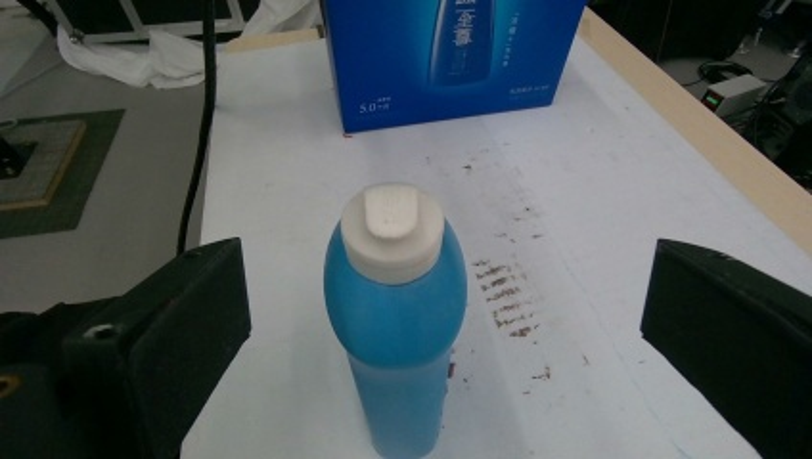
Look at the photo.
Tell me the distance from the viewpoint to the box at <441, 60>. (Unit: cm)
approximately 41.0 cm
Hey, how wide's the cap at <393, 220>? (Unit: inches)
approximately 1.2 in
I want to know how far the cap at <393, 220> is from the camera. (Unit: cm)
approximately 11.8 cm
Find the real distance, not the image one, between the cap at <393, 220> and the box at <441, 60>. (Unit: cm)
approximately 33.7 cm
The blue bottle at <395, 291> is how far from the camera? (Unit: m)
approximately 0.131 m
